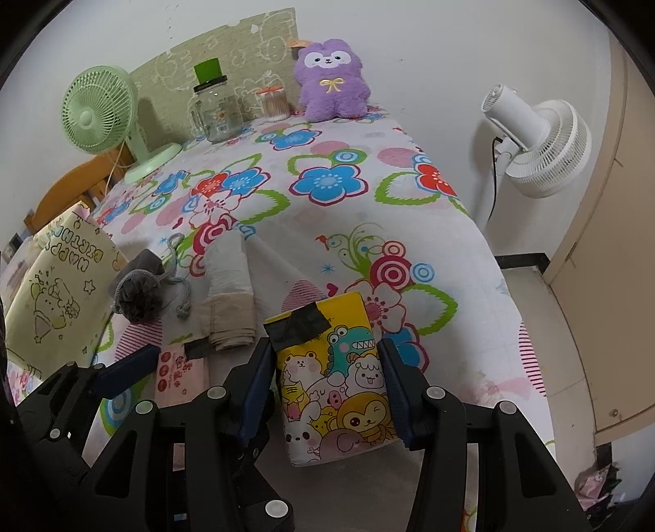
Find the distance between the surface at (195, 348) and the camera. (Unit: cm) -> 13.7
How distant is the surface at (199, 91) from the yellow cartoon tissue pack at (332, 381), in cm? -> 53.9
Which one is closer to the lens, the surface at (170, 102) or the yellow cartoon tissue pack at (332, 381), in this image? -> yellow cartoon tissue pack at (332, 381)
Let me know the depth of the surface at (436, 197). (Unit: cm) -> 21.2
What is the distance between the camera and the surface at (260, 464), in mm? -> 99
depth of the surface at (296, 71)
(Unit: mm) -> 381
